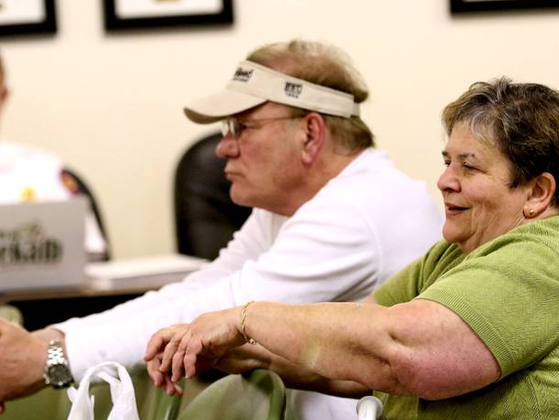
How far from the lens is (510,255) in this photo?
3.26 metres

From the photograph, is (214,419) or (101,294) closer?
(214,419)

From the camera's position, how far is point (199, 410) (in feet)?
11.8

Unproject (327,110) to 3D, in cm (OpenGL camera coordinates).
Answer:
(10, 20, -488)

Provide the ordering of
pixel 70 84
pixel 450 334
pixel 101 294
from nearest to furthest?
pixel 450 334 < pixel 101 294 < pixel 70 84

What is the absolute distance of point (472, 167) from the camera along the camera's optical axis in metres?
3.50

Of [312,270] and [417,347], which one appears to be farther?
[312,270]

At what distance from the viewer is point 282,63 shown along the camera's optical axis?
16.1 feet

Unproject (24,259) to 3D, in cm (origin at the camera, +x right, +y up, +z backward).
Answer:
(-75, -14, -721)

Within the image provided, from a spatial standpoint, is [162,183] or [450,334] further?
[162,183]

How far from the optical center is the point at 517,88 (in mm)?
3497

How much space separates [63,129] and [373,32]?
125cm

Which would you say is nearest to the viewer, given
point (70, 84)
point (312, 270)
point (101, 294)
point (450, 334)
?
point (450, 334)

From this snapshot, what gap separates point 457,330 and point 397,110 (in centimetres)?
628

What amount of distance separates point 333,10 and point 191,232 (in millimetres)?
1145

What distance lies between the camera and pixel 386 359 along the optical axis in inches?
126

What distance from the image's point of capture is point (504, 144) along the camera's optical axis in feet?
11.2

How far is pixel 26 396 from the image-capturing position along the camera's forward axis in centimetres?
452

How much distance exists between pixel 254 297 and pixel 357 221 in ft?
0.79

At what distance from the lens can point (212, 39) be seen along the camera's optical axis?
9386 mm

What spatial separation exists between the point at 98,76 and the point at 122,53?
0.42 ft

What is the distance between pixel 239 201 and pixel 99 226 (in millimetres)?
4081

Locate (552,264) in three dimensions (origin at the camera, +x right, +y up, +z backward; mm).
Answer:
(362, -73, -3248)
